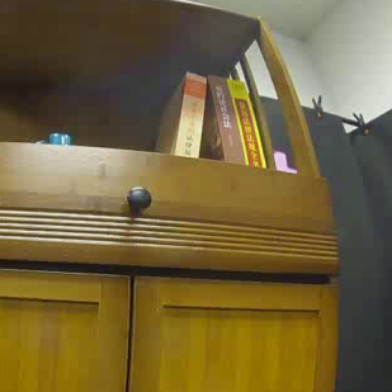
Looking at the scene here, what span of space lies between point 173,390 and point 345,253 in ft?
3.578

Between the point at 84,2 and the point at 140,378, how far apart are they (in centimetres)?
74.3

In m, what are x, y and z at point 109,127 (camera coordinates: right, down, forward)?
(-0.195, -0.187, 0.949)

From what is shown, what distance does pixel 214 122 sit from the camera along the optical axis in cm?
74.9

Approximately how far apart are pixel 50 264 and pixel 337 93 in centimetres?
237.0

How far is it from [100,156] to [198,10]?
19.62 inches

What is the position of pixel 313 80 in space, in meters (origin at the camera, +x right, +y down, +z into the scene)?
(0.811, -0.839, 2.465)

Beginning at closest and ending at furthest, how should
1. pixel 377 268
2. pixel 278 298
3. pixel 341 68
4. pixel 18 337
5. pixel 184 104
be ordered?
1. pixel 18 337
2. pixel 278 298
3. pixel 184 104
4. pixel 377 268
5. pixel 341 68

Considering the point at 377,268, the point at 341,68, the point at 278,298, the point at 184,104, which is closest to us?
the point at 278,298

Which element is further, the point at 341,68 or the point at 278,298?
the point at 341,68

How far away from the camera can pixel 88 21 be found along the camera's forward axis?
752mm

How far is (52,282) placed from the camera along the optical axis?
15.20 inches

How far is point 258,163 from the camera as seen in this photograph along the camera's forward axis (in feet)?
2.412

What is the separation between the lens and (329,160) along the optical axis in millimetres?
1465

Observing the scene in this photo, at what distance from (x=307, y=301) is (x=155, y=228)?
0.736 ft

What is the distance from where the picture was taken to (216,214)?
49.1 centimetres

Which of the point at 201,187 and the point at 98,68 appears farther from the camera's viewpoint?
the point at 98,68

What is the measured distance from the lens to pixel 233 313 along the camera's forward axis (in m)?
0.458

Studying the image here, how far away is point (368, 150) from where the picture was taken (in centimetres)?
154.6

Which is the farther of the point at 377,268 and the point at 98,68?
the point at 377,268

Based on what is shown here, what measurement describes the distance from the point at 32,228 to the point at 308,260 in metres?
0.343

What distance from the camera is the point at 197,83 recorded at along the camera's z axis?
30.88 inches

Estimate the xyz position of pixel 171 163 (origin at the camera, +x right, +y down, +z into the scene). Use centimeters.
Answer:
(-2.8, -4.6, 50.4)
